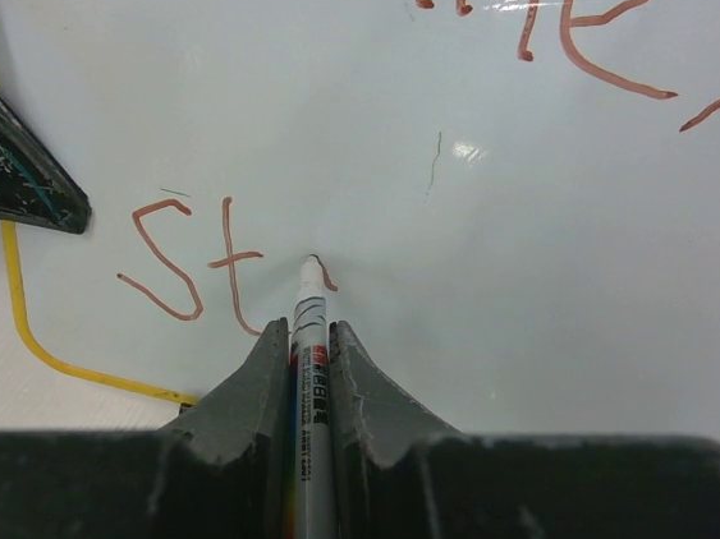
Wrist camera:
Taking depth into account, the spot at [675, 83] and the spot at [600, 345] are 102 mm apart.
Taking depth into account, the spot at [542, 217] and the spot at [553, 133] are 31 mm apart.
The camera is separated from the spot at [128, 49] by 185 mm.
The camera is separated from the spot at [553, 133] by 192 mm.
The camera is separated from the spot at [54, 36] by 184 mm.
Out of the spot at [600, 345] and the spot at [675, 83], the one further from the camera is the spot at [600, 345].
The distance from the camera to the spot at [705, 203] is 200 mm.
